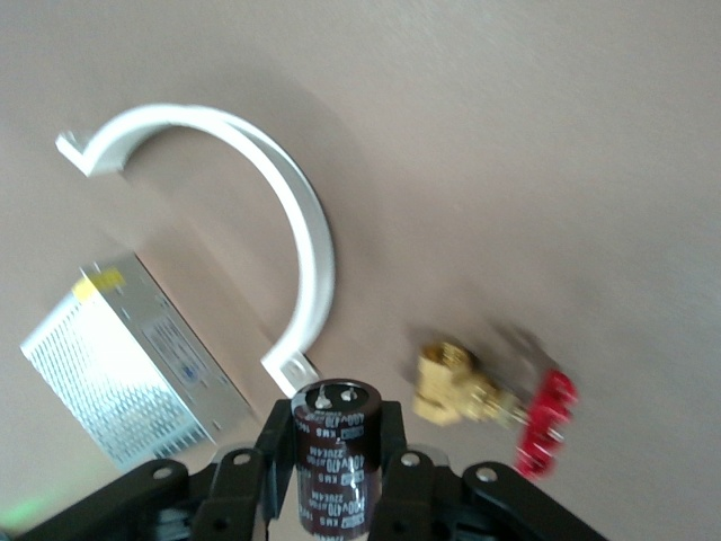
[request] Range to the dark cylindrical capacitor @ (334, 452)? Use cm. No need to be exact. Leave out the unit.
[reply] 13
[request] Estimate the real-world distance between the white curved clamp @ (300, 207) and the point at (274, 415). Use cm. No need to be exact. Leave out the unit.
[reply] 10
[request] Checking: how far is the white curved clamp @ (300, 207) from my camera right now? Use cm. No need to be exact. Leave out the unit.
[reply] 21
[request] Looking at this photo, what's the depth of the point at (274, 415)? Use cm. No need to be exact. Leave out the unit.
[reply] 15
[request] i need the depth for the point at (346, 19)
Use cm. No need to be exact. Leave out the unit.
[reply] 20
[request] What is the Euclidean distance between the dark cylindrical capacitor @ (334, 452) and the point at (128, 52)? Use cm. No need to be exact. Leave out the unit.
[reply] 24
